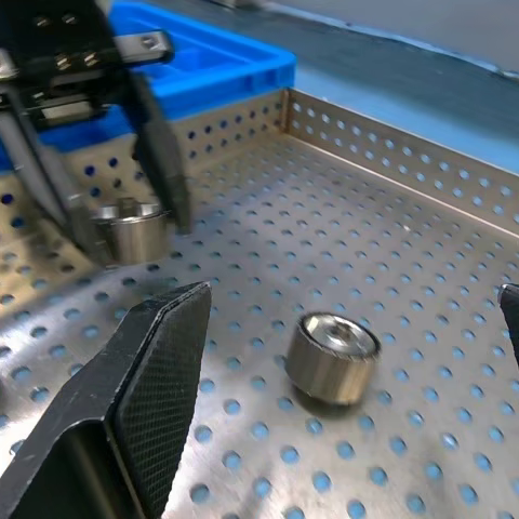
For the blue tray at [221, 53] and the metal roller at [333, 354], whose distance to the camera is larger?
the blue tray

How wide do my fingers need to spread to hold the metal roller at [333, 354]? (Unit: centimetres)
approx. 3.4 centimetres

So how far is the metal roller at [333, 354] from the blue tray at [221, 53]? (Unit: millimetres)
approx. 330 millimetres

